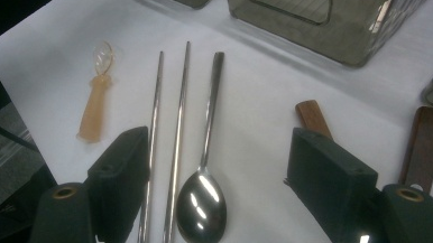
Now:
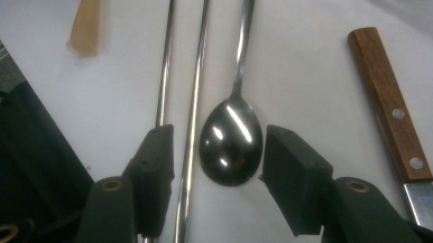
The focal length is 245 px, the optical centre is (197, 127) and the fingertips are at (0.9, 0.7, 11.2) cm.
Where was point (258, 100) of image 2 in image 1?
[225, 168]
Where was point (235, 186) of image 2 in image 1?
out of view
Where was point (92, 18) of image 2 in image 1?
[96, 112]
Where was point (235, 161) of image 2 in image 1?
[207, 224]
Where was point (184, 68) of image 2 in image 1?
[166, 147]
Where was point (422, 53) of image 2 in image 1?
[358, 117]
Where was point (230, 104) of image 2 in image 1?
[202, 173]
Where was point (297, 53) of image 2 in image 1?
[256, 125]
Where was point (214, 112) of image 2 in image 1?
[189, 181]
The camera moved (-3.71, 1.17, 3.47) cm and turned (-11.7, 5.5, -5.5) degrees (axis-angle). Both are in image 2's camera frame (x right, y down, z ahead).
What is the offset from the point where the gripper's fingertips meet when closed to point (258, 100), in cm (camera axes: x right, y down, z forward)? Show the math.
Same point in image 1: (225, 168)
Lens distortion: small
With the camera's turn undone = (225, 168) rotated by (11.7, -5.5, 5.5) degrees = (200, 119)
Parallax in x = 200 - 258 = -58 px
Pixels from centre = 200 - 197 = 3 px
Depth = (focal length × move right - pixels from centre × move ahead) / parallax = (245 × (-3.71) - 3 × 3.47) / (-58) = (-908.95 - 10.41) / (-58) = -919.36 / (-58) = 15.9 cm
Right of the camera = (x - centre x) × depth / focal length = (258 - 197) × 15.9 / 245 = 4.0 cm
Down from the camera = (y - centre y) × depth / focal length = (100 - 127) × 15.9 / 245 = -1.8 cm
Offset = (right, down, depth) - fingertips = (4.0, -1.8, 15.9) - (0.9, 0.7, 11.2) = (3.1, -2.5, 4.7) cm
Between the fingers? no
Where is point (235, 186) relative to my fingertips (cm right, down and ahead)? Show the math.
Same point in image 1: out of view, so can't triangulate
Estimated depth ≈ 14.3 cm
Right of the camera = (x - centre x) × depth / focal length = (235 - 197) × 14.3 / 245 = 2.2 cm
Down from the camera = (y - centre y) × depth / focal length = (186 - 127) × 14.3 / 245 = 3.4 cm
Offset = (right, down, depth) - fingertips = (2.2, 3.4, 14.3) - (0.9, 0.7, 11.2) = (1.3, 2.7, 3.1) cm
Between the fingers? no
